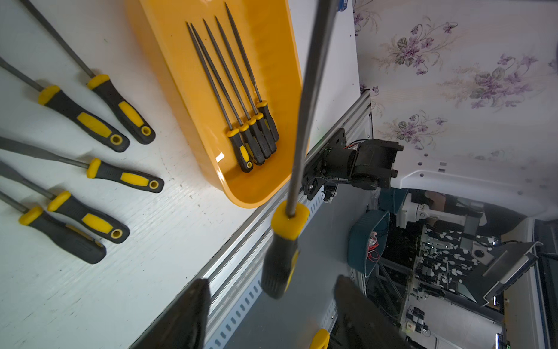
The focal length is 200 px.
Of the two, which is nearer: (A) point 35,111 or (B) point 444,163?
(A) point 35,111

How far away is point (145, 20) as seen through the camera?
0.470 ft

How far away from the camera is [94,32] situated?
162 mm

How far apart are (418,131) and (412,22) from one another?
281 millimetres

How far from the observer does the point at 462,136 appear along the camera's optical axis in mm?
574

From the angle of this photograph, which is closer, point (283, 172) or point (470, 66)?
point (283, 172)

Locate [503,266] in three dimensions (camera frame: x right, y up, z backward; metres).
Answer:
(0.608, -0.233, -0.564)

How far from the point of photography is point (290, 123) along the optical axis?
308 mm

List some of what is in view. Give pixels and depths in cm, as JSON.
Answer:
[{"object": "orange-yellow storage box", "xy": [176, 76], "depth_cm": 15.5}]

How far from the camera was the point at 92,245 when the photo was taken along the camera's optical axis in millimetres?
168

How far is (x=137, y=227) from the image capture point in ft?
0.677

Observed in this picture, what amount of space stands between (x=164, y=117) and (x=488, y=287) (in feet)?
2.740

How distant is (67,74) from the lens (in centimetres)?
15.3

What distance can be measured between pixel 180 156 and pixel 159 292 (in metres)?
0.151

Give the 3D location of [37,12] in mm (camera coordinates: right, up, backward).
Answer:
(-171, 107, -137)

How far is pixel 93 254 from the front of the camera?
0.169 metres

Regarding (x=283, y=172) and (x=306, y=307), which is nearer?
(x=283, y=172)

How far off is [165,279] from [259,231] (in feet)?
0.491
